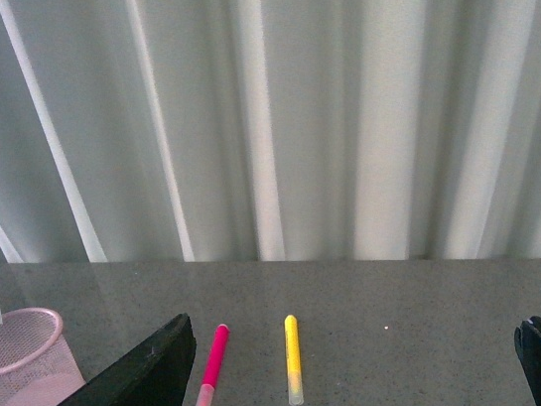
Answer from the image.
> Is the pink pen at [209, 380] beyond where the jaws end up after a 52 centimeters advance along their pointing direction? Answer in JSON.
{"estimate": false}
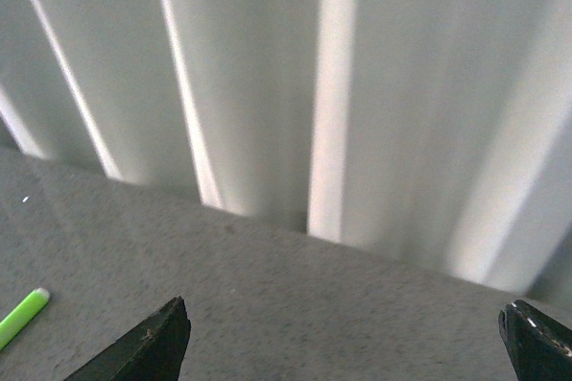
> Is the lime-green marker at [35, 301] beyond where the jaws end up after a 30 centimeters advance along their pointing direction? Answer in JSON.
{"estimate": false}
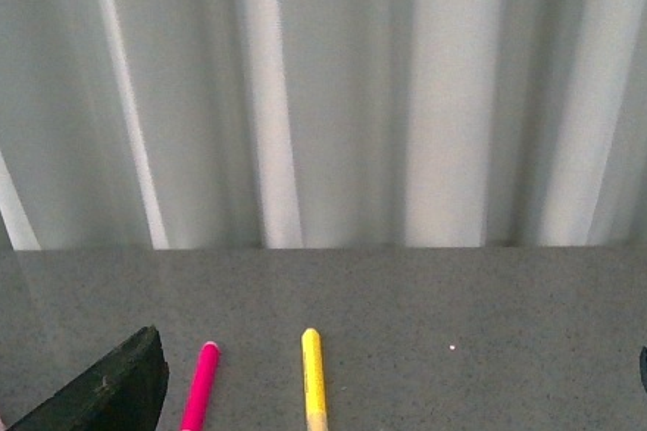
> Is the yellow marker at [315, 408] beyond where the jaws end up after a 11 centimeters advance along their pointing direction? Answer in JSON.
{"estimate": true}
